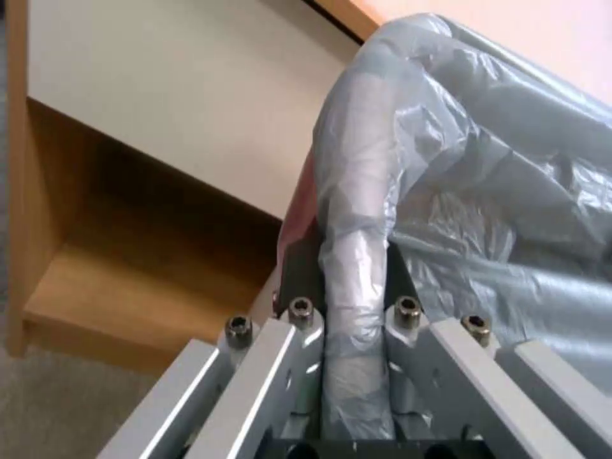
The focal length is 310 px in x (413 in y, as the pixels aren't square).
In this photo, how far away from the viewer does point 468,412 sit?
70 mm

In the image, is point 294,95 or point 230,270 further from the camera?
point 230,270

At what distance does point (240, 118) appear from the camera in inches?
10.17

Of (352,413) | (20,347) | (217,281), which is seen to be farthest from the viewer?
(217,281)

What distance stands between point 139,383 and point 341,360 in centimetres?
43.1

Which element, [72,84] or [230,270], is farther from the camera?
[230,270]

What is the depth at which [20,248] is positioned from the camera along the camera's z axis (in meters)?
0.309

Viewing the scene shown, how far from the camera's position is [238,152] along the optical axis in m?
0.273

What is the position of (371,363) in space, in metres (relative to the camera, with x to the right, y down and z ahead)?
(0.020, 0.030, 0.093)

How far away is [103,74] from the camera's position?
0.229m

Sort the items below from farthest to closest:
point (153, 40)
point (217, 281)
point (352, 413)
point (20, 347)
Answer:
point (217, 281) > point (20, 347) > point (153, 40) > point (352, 413)

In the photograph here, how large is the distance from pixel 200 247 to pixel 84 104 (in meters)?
0.321

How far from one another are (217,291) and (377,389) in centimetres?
44.6

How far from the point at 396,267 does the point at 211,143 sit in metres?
0.202

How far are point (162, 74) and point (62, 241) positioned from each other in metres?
0.298

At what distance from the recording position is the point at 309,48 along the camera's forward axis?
9.32 inches

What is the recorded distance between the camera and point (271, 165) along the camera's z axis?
0.931 ft

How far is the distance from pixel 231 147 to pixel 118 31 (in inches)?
3.94

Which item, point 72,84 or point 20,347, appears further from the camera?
point 20,347

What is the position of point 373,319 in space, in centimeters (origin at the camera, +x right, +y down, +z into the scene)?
(2.1, 2.0, 9.6)

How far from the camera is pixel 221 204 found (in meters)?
0.639

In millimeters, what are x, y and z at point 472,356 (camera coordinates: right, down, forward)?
(40, 22, 74)

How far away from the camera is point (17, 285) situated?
0.328 meters
